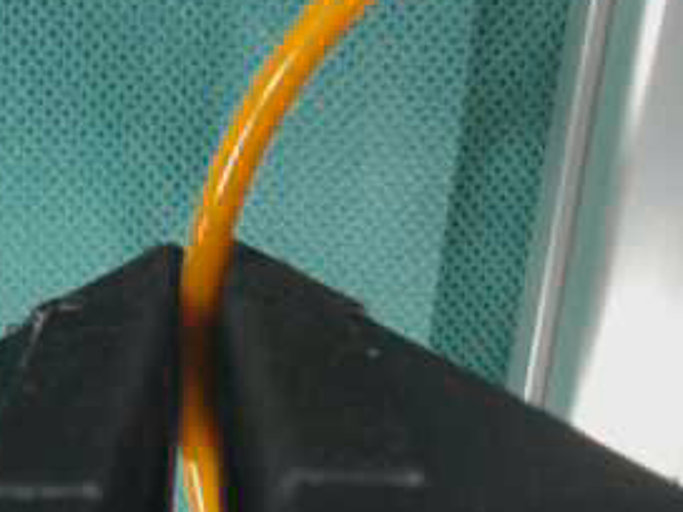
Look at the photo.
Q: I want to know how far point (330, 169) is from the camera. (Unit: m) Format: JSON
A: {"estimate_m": 0.191}
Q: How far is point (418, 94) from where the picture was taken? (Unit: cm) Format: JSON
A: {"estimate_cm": 18.7}
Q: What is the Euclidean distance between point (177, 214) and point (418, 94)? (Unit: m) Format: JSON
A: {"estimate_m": 0.031}
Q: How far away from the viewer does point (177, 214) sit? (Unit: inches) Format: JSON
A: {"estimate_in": 7.5}
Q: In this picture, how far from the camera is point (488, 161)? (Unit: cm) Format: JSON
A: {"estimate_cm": 19.1}
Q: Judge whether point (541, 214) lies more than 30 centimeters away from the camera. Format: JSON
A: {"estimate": false}
